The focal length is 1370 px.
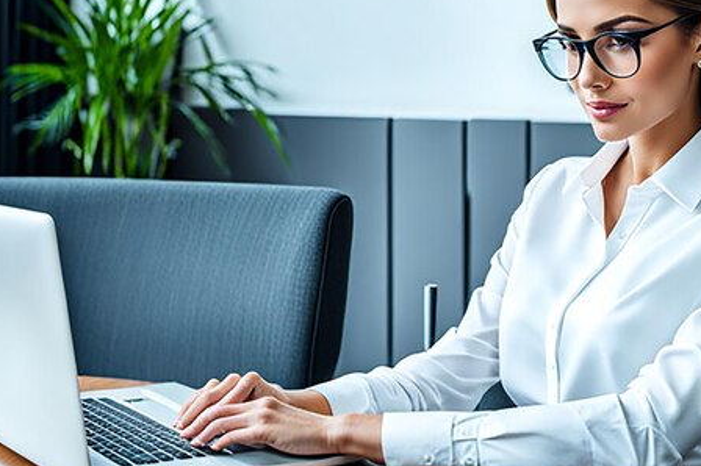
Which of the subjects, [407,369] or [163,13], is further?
[163,13]

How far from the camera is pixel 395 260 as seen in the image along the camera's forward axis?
434 cm

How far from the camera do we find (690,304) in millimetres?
1774

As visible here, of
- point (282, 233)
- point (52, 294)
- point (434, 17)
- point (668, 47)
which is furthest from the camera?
point (434, 17)

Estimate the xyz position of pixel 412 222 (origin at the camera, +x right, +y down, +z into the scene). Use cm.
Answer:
(19, -3, 430)

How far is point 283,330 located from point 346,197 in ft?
0.87

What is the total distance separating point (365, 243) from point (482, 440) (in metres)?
2.84

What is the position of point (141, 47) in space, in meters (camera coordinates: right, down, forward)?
(-0.66, -0.59, 4.31)

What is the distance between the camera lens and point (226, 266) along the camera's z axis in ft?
8.26

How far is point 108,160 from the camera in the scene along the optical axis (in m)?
4.35

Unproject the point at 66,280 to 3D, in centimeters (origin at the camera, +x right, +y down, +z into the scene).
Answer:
(-55, 9, 265)

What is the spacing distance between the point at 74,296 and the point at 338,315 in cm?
52

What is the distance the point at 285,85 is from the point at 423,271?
0.79m

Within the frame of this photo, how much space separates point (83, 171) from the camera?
15.4 feet

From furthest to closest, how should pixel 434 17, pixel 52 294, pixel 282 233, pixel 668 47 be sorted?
pixel 434 17, pixel 282 233, pixel 668 47, pixel 52 294

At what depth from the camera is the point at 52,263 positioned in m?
1.42

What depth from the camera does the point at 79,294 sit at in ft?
8.60

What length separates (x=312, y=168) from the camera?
175 inches

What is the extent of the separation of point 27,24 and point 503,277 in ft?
9.74

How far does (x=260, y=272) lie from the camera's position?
248cm

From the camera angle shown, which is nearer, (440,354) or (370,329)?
(440,354)

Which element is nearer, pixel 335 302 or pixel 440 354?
pixel 440 354

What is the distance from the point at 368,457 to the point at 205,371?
1.01m
